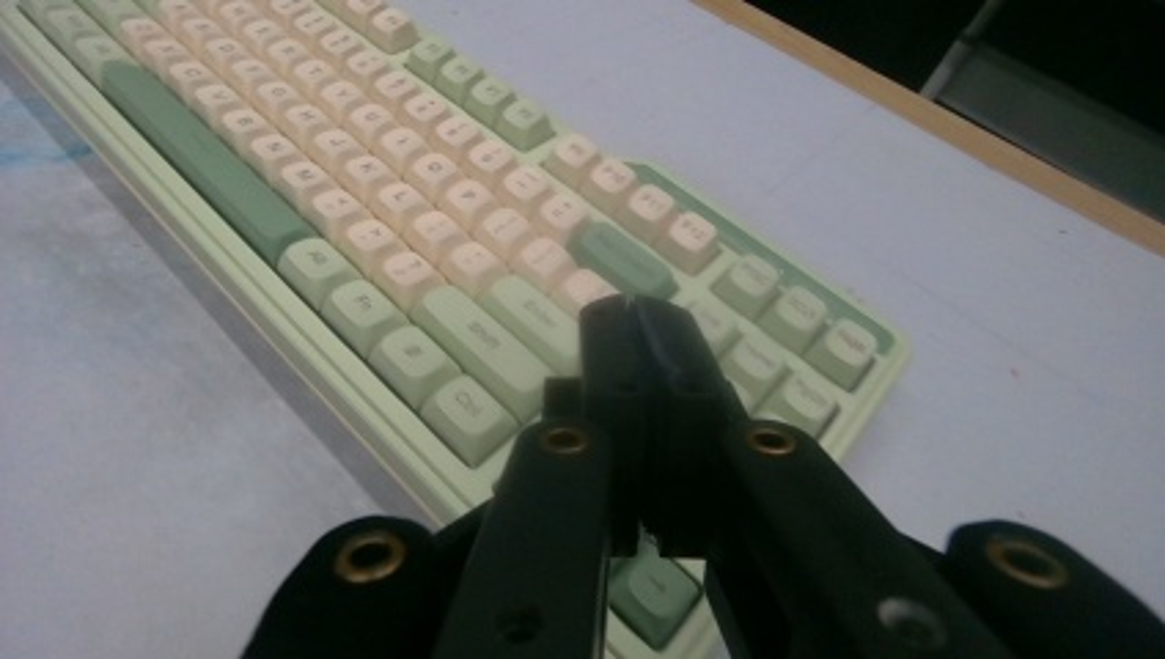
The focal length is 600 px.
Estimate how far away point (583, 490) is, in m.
0.064
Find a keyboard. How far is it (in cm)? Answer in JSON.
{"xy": [410, 221], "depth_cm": 20.4}
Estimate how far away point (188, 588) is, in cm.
15.0
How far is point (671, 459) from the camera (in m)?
0.078
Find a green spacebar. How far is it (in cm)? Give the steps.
Position in the image: (254, 207)
Opposite edges: (182, 177), (219, 140)
Apparent size = √((219 - 182)² + (177 - 140)²) = 52 px
Physical size ≈ 1.8 cm
Distance = focal length · physical size / apparent size = 600 · 1.8 / 52 = 20.8 cm
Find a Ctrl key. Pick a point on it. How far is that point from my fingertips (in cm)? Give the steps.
Where the fingertips would meet: pixel (628, 364), depth ≈ 11.2 cm
Ctrl key: pixel (652, 586), depth ≈ 14.3 cm
Ahead = object depth - fingertip depth = 14.3 - 11.2 = 3.1 cm
Right of the fingertips ≈ 0.8 cm
Down from the fingertips ≈ 5.5 cm
Distance = √(ahead² + right² + down²) = √(3.1² + 0.8² + 5.5²) = 6.4 cm
